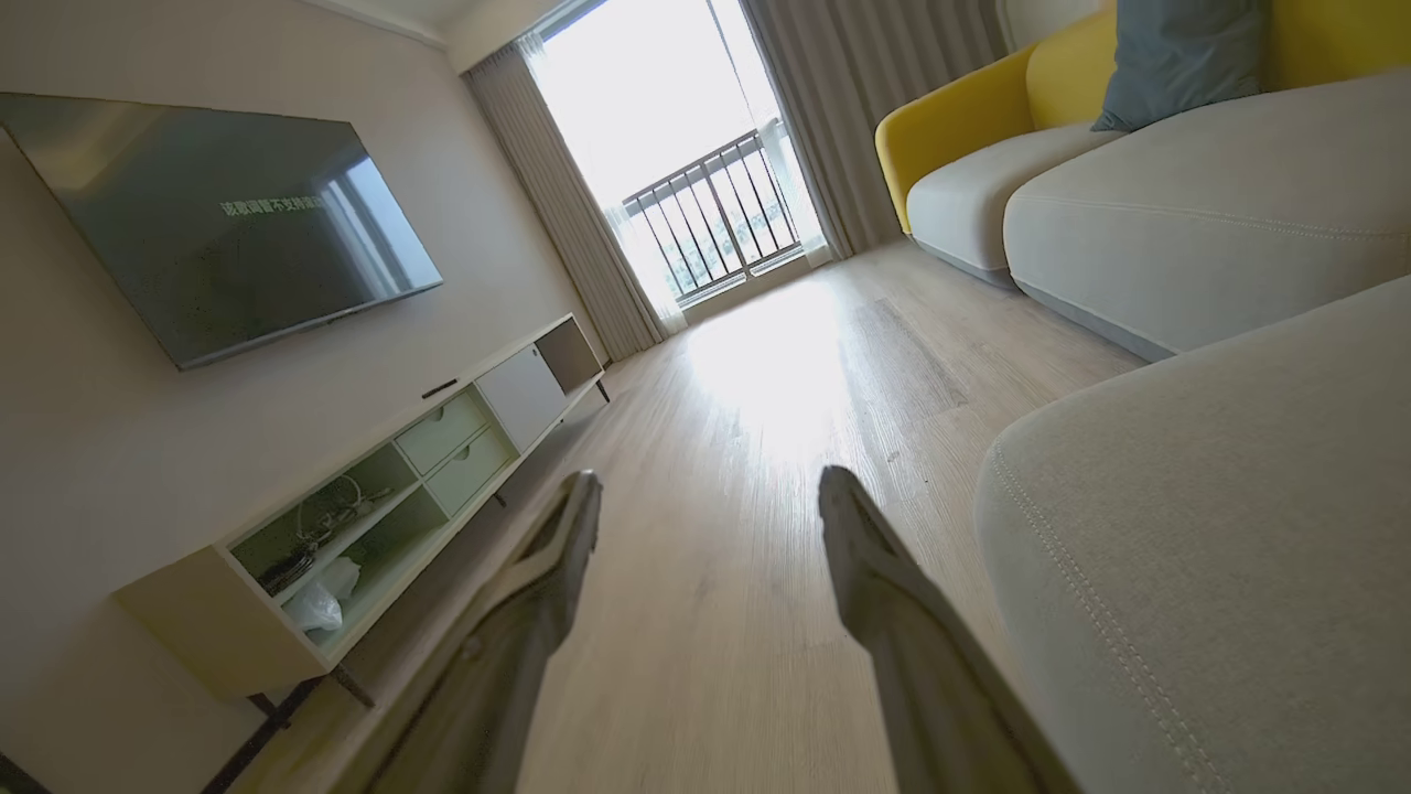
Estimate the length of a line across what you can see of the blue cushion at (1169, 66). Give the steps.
Physical size ≈ 32.3 cm
Endpoints: (1117, 66), (1258, 66)
Apparent size = 1258 − 1117 = 141 px
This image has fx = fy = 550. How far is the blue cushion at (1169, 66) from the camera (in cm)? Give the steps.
Distance from the camera = focal length × physical size ÷ apparent size = 550 × 32.3 ÷ 141 = 126.0 cm
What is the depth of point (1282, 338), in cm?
39.4
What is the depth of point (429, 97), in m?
2.802
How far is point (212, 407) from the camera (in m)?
1.350
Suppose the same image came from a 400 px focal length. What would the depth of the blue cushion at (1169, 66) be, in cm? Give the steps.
Distance from the camera = focal length × physical size ÷ apparent size = 400 × 32.3 ÷ 141 = 91.6 cm
